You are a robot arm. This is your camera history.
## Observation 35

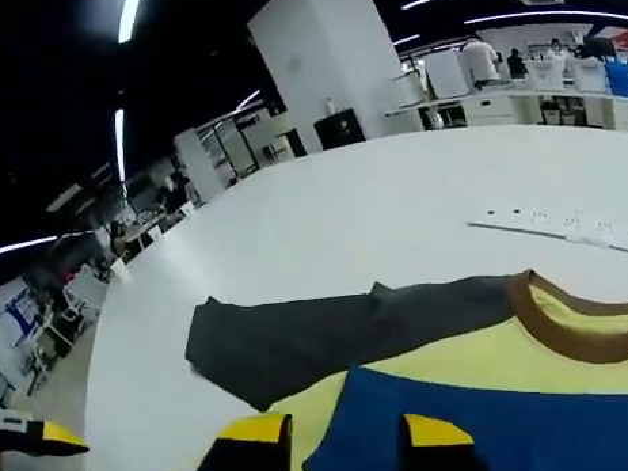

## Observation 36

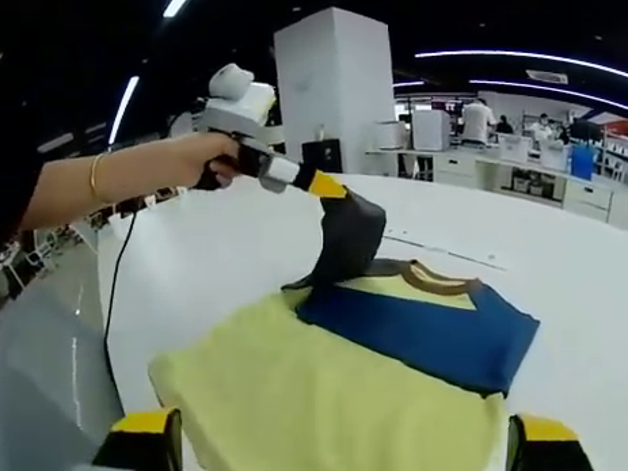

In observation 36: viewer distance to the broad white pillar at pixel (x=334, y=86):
106.4 in
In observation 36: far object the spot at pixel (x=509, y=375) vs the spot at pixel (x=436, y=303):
the spot at pixel (x=436, y=303)
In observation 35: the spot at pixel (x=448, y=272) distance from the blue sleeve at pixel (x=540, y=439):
7.0 in
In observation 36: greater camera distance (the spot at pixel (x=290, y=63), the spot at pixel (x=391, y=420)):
the spot at pixel (x=290, y=63)
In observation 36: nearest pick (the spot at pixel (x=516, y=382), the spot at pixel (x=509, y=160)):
the spot at pixel (x=516, y=382)
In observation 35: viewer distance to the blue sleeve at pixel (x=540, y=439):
3.3 in
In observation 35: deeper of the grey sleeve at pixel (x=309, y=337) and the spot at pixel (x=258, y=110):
the spot at pixel (x=258, y=110)
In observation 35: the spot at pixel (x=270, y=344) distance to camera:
10.3 in
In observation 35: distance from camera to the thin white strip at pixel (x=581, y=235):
7.8 in
